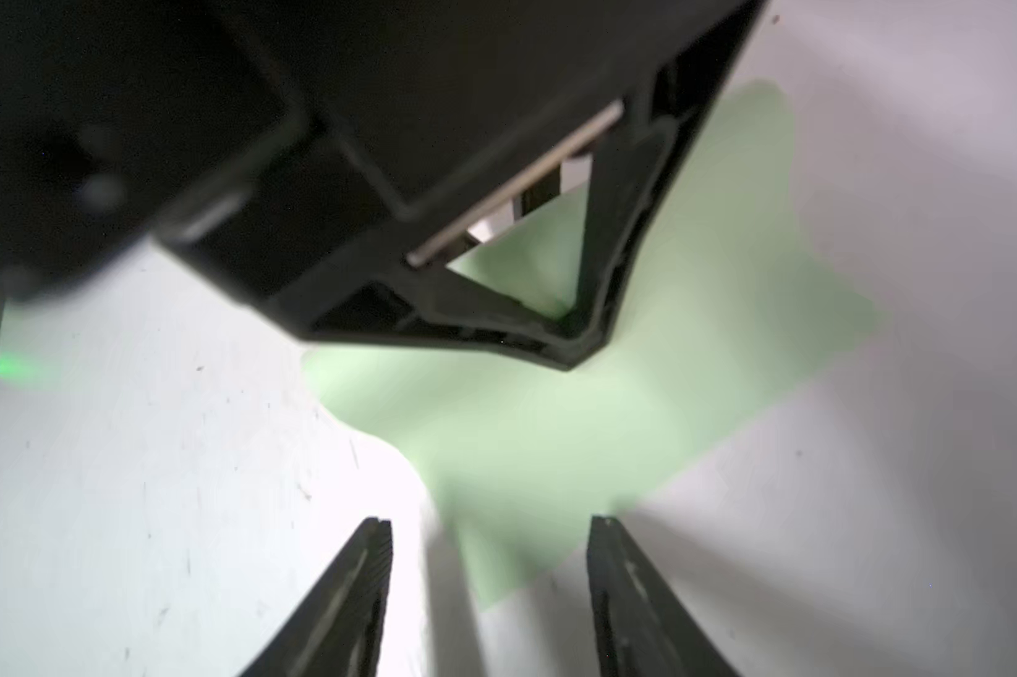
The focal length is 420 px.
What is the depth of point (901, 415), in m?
0.091
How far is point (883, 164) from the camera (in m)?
0.111
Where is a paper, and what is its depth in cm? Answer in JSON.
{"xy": [590, 410], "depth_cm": 11.0}
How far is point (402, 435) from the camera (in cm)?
12.2
